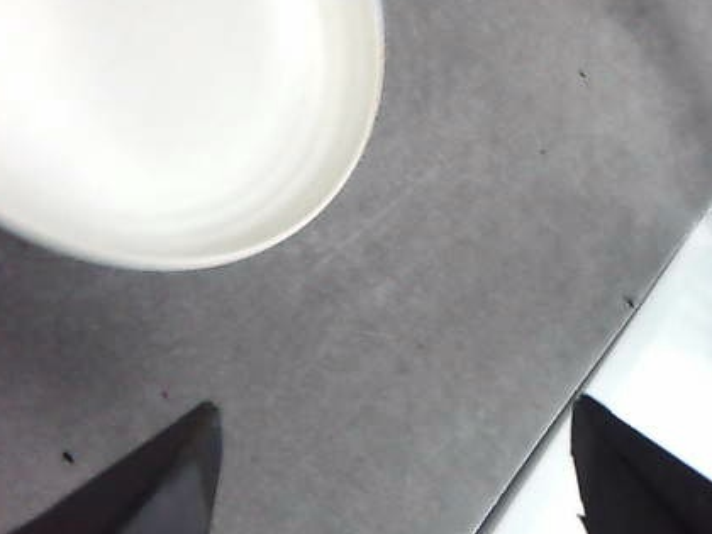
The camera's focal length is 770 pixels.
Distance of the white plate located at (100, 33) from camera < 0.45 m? yes
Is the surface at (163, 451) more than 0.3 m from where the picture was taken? no
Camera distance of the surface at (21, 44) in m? 0.280
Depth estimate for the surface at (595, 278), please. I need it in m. 0.455
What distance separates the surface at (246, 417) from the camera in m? 0.342
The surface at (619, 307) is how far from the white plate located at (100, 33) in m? 0.320
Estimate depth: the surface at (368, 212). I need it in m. 0.404
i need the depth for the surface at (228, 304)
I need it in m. 0.355
